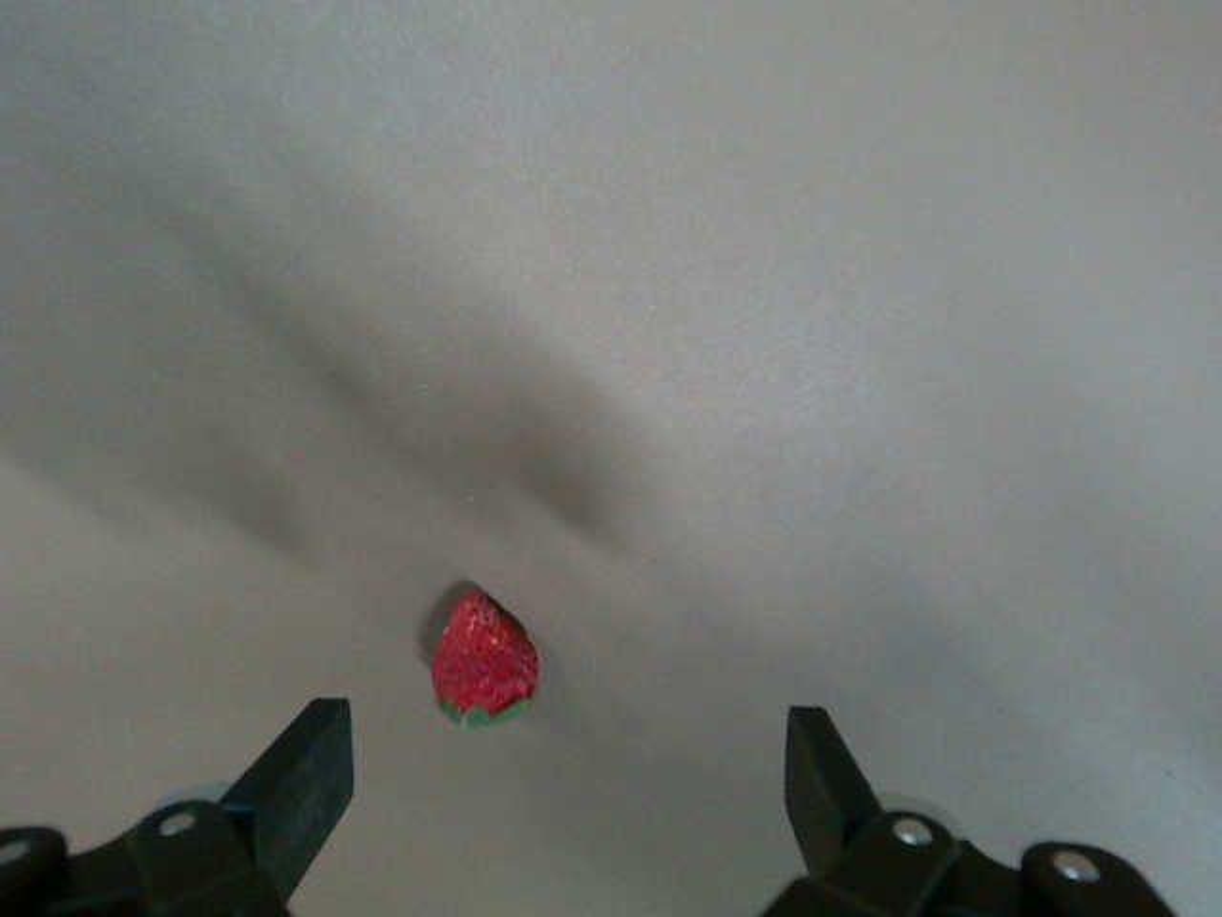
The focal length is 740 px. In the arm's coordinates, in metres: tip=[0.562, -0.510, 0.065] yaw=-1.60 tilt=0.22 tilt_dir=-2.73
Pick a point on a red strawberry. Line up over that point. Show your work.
Red strawberry: at (485, 660)
Going straight down, the gripper lands at: (561, 603)
Gap right in the picture ≈ -0.024 m
Gap up in the picture ≈ -0.008 m
Picture right, in the arm's axes = (cos(yaw), sin(yaw)) = (cos(-1.60), sin(-1.60)) = (-0.029, -1.000)
Picture up, in the arm's axes = (-sin(yaw), cos(yaw)) = (1.000, -0.029)
Move = gap right × picture right + gap up × picture up = -0.024 × (-0.029, -1.000) + (-0.008) × (1.000, -0.029) = (-0.007, 0.024) m
Target = tip + move = (0.562, -0.510) + (-0.007, 0.024) = (0.555, -0.486) m
Distance to move = √((-0.007)² + 0.024²) = 0.025 m
Already lined up (within 0.02 m)? 0.025 ≥ 0.02, so no
